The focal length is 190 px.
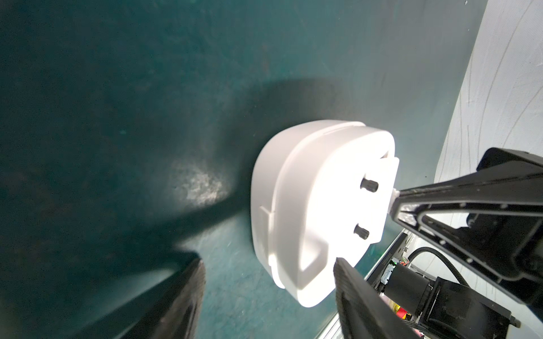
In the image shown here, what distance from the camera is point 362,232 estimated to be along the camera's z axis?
120mm

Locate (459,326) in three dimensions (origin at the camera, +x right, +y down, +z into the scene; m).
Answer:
(0.278, 0.221, 0.276)

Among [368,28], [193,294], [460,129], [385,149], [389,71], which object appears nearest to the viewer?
[193,294]

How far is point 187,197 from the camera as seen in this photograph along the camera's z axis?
0.260 ft

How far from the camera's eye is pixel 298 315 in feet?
0.604

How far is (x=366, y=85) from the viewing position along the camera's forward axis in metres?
0.149

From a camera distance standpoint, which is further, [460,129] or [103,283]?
[460,129]

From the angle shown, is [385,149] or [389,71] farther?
[389,71]

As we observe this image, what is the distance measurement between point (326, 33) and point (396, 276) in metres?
0.410

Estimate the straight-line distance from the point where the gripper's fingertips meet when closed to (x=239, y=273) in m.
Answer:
0.027

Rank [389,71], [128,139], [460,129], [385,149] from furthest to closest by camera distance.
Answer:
[460,129] → [389,71] → [385,149] → [128,139]

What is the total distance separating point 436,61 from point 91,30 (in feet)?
1.142

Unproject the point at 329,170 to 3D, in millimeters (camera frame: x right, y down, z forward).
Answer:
(25, 2, 78)

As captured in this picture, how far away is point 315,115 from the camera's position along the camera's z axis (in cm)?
11.8

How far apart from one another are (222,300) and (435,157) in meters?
0.528

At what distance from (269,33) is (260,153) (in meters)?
0.050

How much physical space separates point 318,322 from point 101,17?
29.5 centimetres

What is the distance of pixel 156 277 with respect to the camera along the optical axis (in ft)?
0.264

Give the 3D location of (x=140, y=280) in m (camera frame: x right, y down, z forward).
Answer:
(-0.052, 0.044, 0.077)

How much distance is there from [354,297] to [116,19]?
116 mm

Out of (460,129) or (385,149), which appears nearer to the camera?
(385,149)

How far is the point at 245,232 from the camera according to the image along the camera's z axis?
0.108 metres

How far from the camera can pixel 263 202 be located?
0.296ft

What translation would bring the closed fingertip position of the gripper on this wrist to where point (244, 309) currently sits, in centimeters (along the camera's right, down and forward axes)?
(-1.7, 3.9, 3.0)

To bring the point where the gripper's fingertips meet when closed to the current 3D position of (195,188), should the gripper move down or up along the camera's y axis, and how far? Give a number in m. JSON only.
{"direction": "up", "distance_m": 0.041}

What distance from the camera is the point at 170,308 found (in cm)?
6.6

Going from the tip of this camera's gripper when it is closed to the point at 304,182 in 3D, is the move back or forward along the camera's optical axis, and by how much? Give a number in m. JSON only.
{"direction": "back", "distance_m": 0.018}
